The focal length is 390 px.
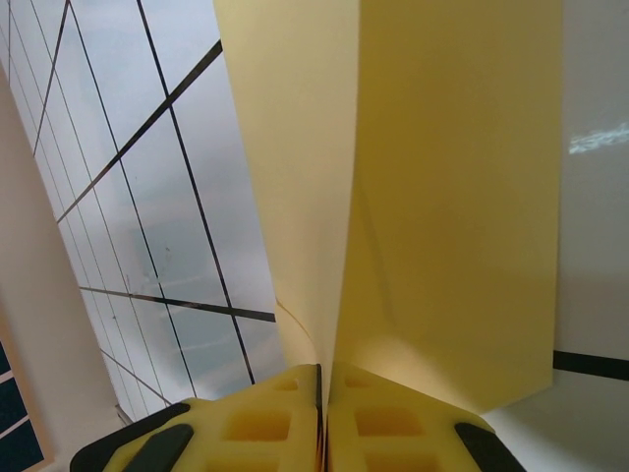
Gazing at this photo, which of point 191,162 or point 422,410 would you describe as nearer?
point 422,410

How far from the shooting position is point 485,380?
8.7cm

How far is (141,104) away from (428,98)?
0.17 meters

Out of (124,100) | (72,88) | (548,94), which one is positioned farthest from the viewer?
(72,88)

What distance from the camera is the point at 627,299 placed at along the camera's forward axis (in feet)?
0.21

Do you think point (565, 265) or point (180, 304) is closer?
point (565, 265)

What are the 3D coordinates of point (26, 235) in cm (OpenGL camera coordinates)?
(-42.9, 0.7, -57.2)

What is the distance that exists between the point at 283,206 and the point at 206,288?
0.09 metres

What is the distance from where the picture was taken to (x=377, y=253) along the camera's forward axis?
0.327ft

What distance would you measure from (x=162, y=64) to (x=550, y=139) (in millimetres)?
159

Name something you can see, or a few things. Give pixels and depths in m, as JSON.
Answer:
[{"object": "folded layers", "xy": [442, 197], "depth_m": 0.082}]

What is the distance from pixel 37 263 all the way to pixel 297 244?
2.005 ft

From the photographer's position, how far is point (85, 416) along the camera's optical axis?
61.0 cm

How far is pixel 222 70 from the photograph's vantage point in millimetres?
135

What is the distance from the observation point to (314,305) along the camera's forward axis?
0.423 feet

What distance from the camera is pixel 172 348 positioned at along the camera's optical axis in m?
0.28

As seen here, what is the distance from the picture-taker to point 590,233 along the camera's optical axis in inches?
2.57

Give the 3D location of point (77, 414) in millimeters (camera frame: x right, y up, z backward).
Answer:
(-373, -274, -604)
